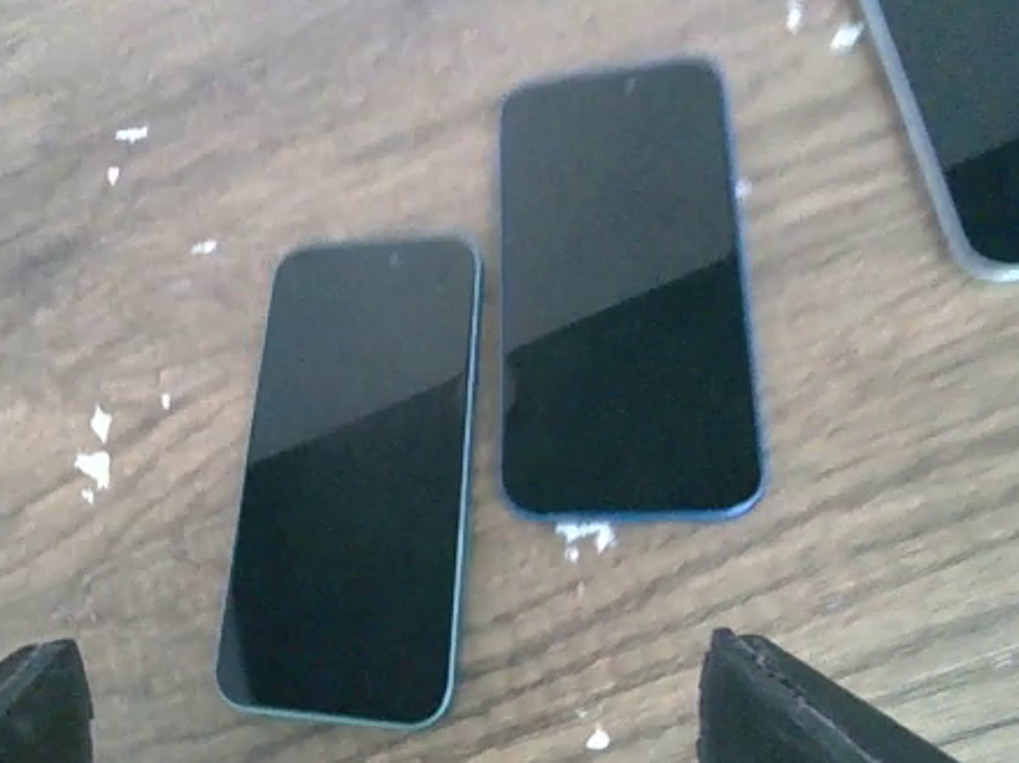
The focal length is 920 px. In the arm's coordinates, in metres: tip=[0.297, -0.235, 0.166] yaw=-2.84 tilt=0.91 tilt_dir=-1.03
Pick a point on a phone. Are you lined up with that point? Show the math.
Phone: pixel (350, 533)
Where the gripper would land if lowered straight down: (579, 749)
Gap right in the picture: about -0.059 m
Gap up in the picture: about 0.058 m
Picture right, in the arm's axes = (cos(yaw), sin(yaw)) = (cos(-2.84), sin(-2.84)) = (-0.955, -0.297)
Picture up, in the arm's axes = (-sin(yaw), cos(yaw)) = (0.297, -0.955)
Move = gap right * picture right + gap up * picture up = -0.059 * (-0.955, -0.297) + 0.058 * (0.297, -0.955) = (0.074, -0.038) m
Goal = tip + move = (0.297, -0.235) + (0.074, -0.038) = (0.371, -0.273) m
Distance to move = sqrt(0.074^2 + (-0.038)^2) = 0.083 m
Lined up (within 0.02 m)? 0.083 >= 0.02, so no
